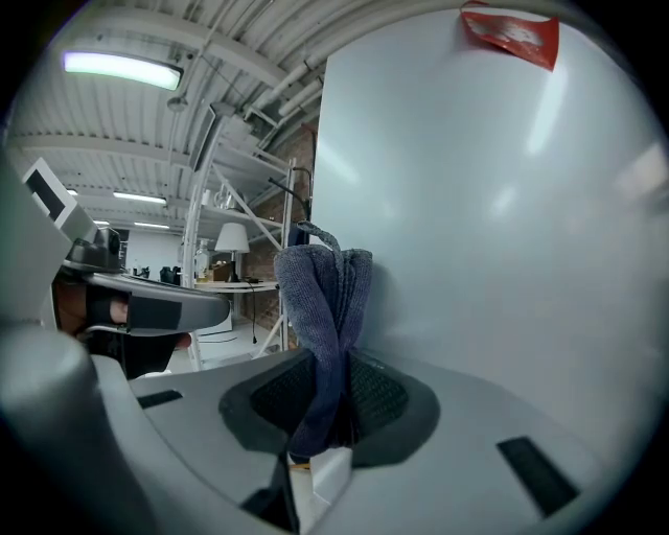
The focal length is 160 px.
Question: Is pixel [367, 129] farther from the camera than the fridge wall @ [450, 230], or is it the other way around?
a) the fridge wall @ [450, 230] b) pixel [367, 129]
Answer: b

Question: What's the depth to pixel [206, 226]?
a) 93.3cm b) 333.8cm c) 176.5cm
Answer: a

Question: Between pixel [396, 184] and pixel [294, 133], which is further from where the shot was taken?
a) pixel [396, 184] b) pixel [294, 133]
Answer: b

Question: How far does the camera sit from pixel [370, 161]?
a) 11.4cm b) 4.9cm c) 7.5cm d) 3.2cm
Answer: a

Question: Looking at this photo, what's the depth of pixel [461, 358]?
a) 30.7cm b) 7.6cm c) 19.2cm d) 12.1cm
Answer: b

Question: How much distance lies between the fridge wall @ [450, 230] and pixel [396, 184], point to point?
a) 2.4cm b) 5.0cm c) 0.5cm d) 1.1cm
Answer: b

